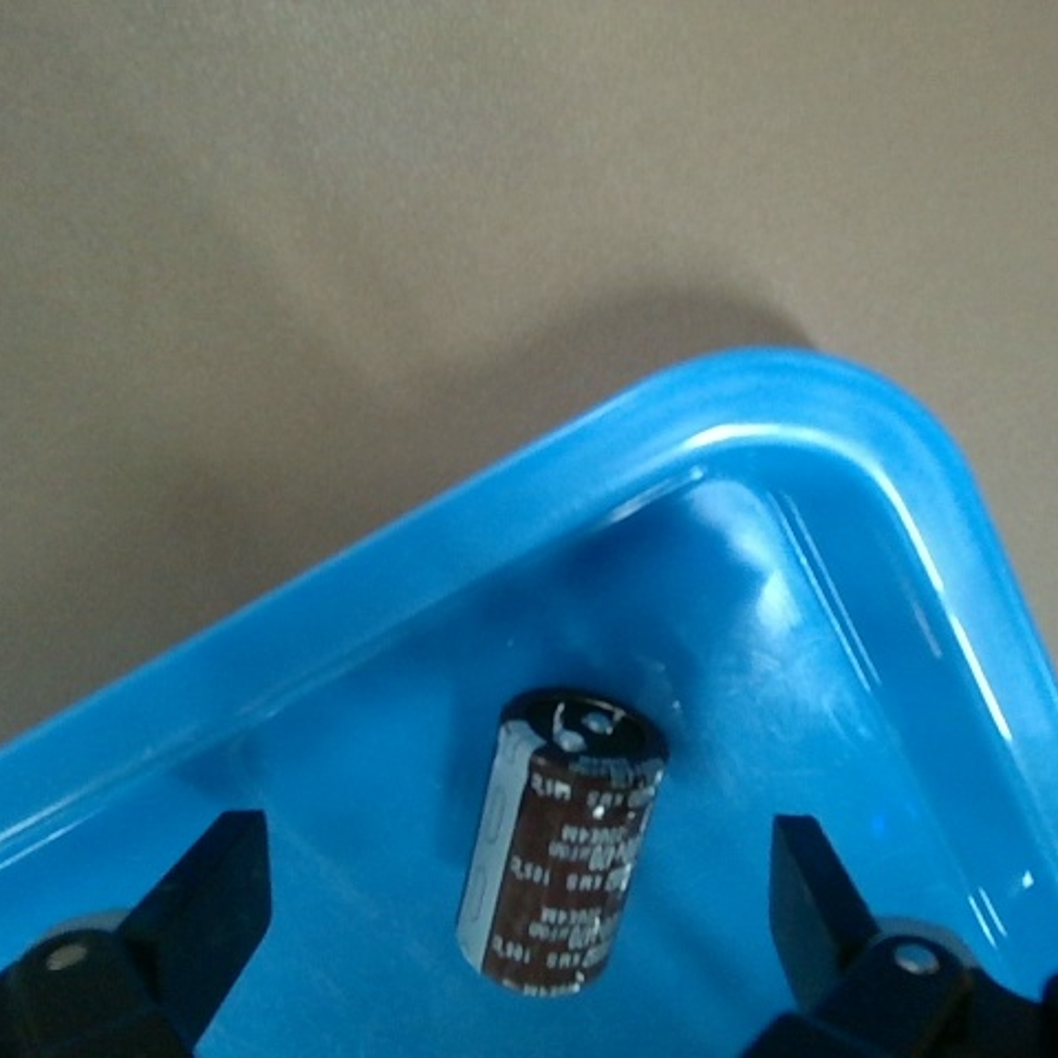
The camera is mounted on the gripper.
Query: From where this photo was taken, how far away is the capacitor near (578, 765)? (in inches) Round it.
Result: The capacitor near (578, 765) sits about 5 in away.
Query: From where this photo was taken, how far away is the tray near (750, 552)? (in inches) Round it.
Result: The tray near (750, 552) sits about 6 in away.
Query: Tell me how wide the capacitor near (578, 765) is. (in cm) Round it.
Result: About 3 cm across.
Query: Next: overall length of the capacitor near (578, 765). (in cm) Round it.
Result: Maybe 5 cm.
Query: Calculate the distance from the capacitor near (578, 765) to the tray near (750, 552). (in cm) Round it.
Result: Best guess: 5 cm.
